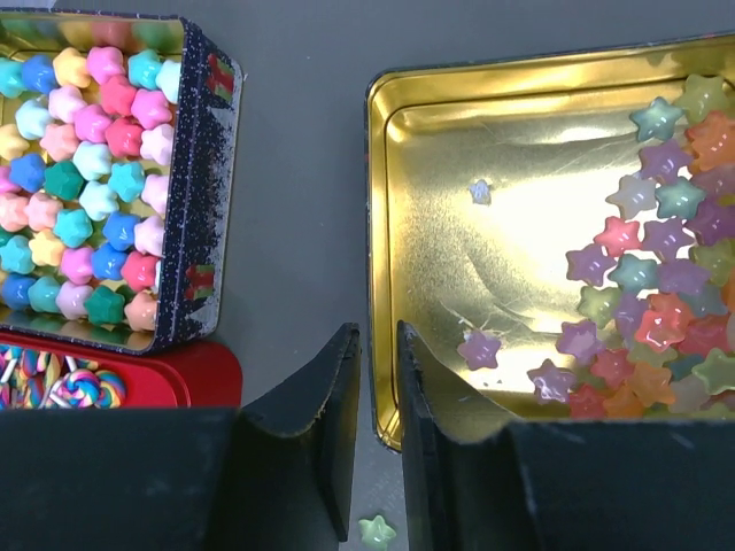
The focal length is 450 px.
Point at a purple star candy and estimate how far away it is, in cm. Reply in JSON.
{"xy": [480, 347], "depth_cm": 23.6}
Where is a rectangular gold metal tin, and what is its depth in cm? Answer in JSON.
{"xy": [540, 126], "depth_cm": 22.7}
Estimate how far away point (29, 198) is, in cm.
28.7
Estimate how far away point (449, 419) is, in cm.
7.3
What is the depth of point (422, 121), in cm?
23.8
